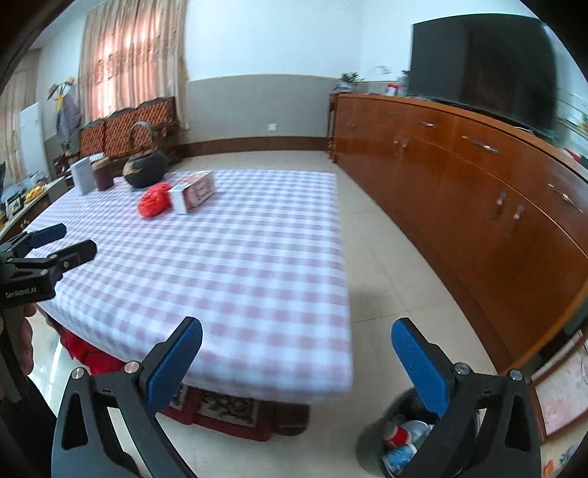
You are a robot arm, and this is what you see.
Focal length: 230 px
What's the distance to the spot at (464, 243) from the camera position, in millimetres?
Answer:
737 mm
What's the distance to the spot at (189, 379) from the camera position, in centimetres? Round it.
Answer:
19 cm
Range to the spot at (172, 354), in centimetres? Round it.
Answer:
7 cm
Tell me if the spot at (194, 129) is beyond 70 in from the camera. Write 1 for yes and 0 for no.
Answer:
1
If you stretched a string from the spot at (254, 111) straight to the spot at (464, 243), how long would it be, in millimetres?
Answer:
2450 mm
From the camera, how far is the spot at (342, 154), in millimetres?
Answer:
1959 mm
